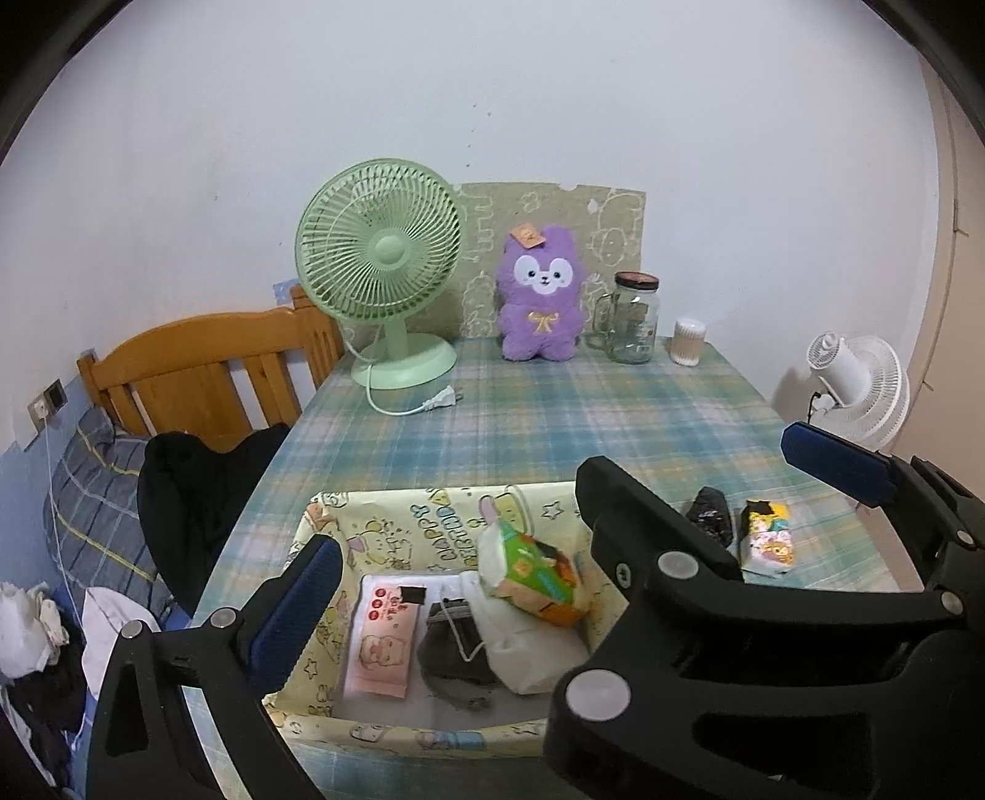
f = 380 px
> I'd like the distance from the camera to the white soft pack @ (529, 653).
18.2 cm
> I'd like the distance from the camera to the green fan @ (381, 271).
40.2 cm
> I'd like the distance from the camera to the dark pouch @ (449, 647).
21.1 cm
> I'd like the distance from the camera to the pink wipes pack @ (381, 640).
22.7 cm
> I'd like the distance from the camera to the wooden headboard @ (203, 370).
65.6 cm
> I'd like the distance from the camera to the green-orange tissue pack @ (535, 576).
20.6 cm
